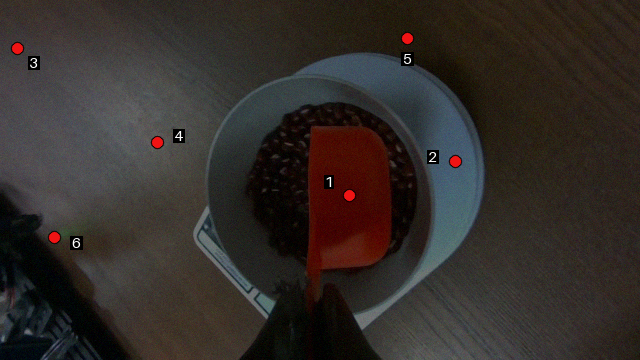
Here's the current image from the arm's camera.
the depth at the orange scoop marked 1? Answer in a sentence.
I'd say 112mm.
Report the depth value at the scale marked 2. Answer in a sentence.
The camera is 173mm from the scale marked 2.
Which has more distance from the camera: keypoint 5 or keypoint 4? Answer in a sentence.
Keypoint 4, it's more distant.
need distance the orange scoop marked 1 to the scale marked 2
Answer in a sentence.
That's roughly 89mm.
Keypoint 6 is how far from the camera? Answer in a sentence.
The depth is 397mm.
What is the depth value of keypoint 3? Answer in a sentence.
That's 357mm.
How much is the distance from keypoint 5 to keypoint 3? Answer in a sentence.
They're about 422mm apart.
